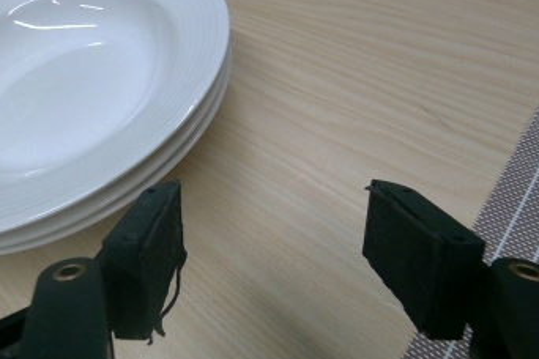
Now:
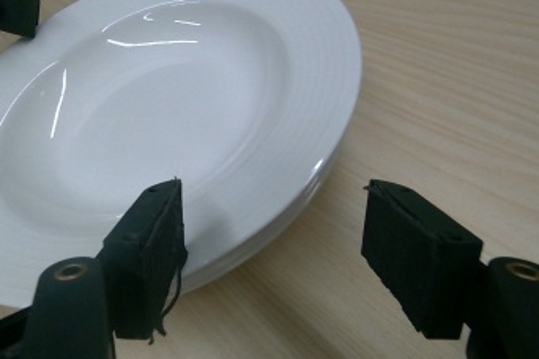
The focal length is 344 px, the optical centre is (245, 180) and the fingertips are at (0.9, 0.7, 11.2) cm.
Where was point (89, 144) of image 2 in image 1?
[1, 119]
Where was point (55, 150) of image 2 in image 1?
out of view
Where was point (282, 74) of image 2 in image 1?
[175, 51]
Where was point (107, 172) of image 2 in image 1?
[19, 143]
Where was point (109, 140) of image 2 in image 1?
[21, 116]
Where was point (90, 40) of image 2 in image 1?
out of view
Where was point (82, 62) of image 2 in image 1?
out of view
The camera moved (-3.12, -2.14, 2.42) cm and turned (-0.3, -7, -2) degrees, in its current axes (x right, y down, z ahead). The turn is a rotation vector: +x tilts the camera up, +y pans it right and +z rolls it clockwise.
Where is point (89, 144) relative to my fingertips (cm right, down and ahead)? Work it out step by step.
Match in image 1: (1, 119)
Lens distortion: small
With the camera's turn undone = (1, 119) rotated by (0.3, 7, 2) degrees = (61, 114)
Shift in y = 114 − 144 = -30 px
Pixels from centre = 114 − 180 = -66 px
Depth = (focal length × move down − pixels from centre × move ahead) / shift = (344 × (-2.14) − (-66) × 2.42) / (-30) = (-736.16 − (-159.72)) / (-30) = -576.44 / (-30) = 19.2 cm
Right of the camera = (x − centre x) × depth / focal length = (89 − 245) × 19.2 / 344 = -8.7 cm
Down from the camera = (y − centre y) × depth / focal length = (144 − 180) × 19.2 / 344 = -2.0 cm
Offset = (right, down, depth) − fingertips = (-8.7, -2.0, 19.2) − (0.9, 0.7, 11.2) = (-9.6, -2.7, 8.0) cm
Would the fingertips close on that exact spot? no
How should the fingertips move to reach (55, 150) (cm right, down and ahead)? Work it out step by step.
Match in image 1: out of view, so can't triangulate
Estimated depth ≈ 20.0 cm
Right of the camera = (x − centre x) × depth / focal length = (55 − 245) × 20.0 / 344 = -11.0 cm
Down from the camera = (y − centre y) × depth / focal length = (150 − 180) × 20.0 / 344 = -1.7 cm
Offset = (right, down, depth) − fingertips = (-11.0, -1.7, 20.0) − (0.9, 0.7, 11.2) = (-11.9, -2.4, 8.8) cm
Would the fingertips close on that exact spot? no
